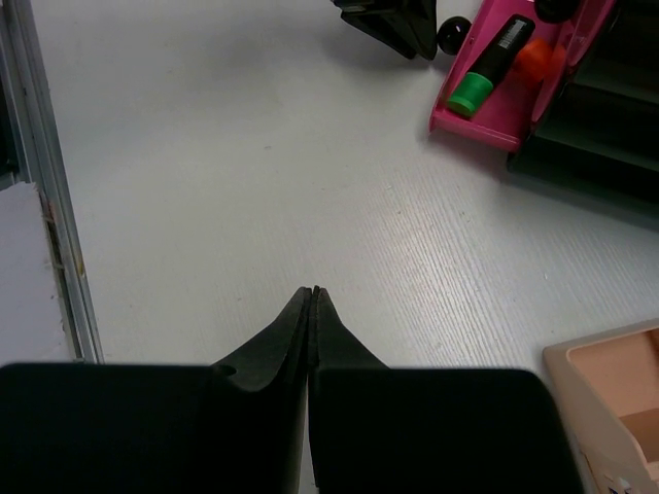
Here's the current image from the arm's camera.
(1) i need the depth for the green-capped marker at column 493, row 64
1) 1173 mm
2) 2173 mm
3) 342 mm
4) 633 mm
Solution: 3
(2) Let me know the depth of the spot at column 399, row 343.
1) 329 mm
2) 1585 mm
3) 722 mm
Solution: 1
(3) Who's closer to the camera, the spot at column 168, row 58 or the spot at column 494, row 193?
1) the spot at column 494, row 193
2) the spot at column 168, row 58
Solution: 1
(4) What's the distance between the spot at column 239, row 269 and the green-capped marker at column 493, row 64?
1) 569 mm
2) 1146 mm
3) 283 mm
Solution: 3
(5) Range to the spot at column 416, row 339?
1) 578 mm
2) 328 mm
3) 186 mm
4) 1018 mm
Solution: 2
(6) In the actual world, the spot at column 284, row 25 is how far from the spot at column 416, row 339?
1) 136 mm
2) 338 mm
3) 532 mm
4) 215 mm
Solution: 2
